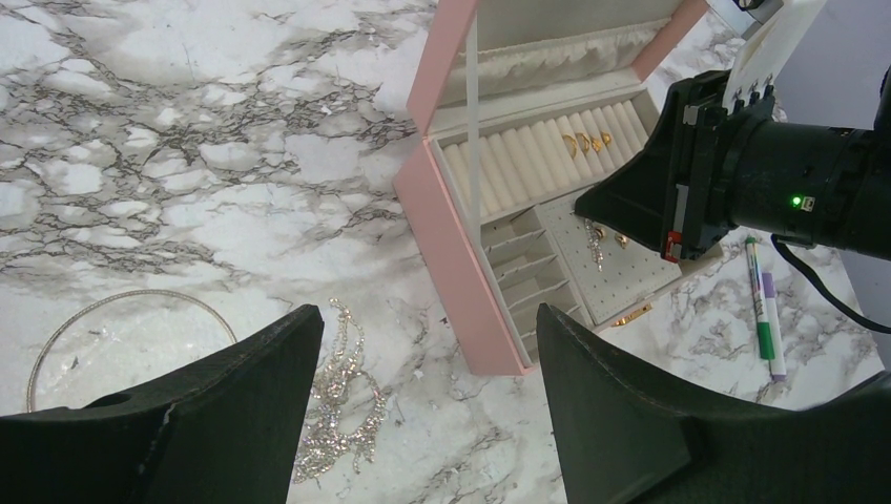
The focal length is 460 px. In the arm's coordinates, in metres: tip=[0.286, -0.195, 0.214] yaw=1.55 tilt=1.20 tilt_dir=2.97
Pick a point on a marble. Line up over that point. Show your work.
Marble: pixel (208, 135)
Spot straight below the gripper: (331, 359)
Gap right in the picture ≈ -0.101 m
Gap up in the picture ≈ 0.154 m
Picture right, in the arm's axes = (cos(yaw), sin(yaw)) = (cos(1.55), sin(1.55)) = (0.021, 1.000)
Picture up, in the arm's axes = (-sin(yaw), cos(yaw)) = (-1.000, 0.021)
Move = gap right × picture right + gap up × picture up = -0.101 × (0.021, 1.000) + 0.154 × (-1.000, 0.021) = (-0.156, -0.098) m
Target = tip + move = (0.286, -0.195) + (-0.156, -0.098) = (0.130, -0.293) m
Distance to move = √((-0.156)² + (-0.098)²) = 0.184 m
Lined up already (within 0.02 m)? 0.184 ≥ 0.02, so no
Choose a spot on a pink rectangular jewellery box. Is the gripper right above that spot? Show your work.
Pink rectangular jewellery box: pixel (548, 97)
Spot straight below the gripper: (331, 359)
Gap right in the picture ≈ 0.139 m
Gap up in the picture ≈ 0.199 m
Picture right, in the arm's axes = (cos(yaw), sin(yaw)) = (cos(1.55), sin(1.55)) = (0.021, 1.000)
Picture up, in the arm's axes = (-sin(yaw), cos(yaw)) = (-1.000, 0.021)
Move = gap right × picture right + gap up × picture up = 0.139 × (0.021, 1.000) + 0.199 × (-1.000, 0.021) = (-0.196, 0.143) m
Target = tip + move = (0.286, -0.195) + (-0.196, 0.143) = (0.090, -0.052) m
Distance to move = √((-0.196)² + 0.143²) = 0.243 m
Lined up (within 0.02 m)? 0.243 ≥ 0.02, so no
